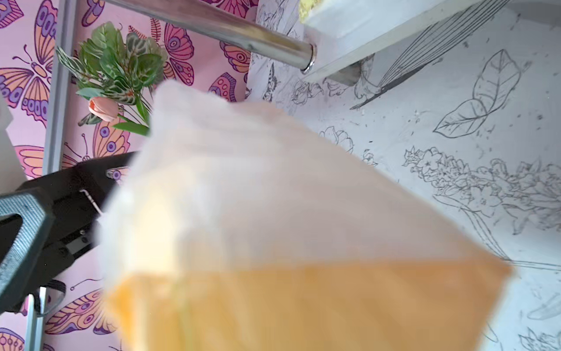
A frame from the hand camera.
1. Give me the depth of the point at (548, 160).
About 20.1 centimeters from the camera.
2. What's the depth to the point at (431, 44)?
29.4 centimeters.
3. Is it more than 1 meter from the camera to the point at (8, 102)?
Nope
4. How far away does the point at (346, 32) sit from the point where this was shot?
Around 29.3 centimeters.
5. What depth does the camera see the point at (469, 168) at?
24.1 centimeters.
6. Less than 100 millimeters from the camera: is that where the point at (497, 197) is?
Nope
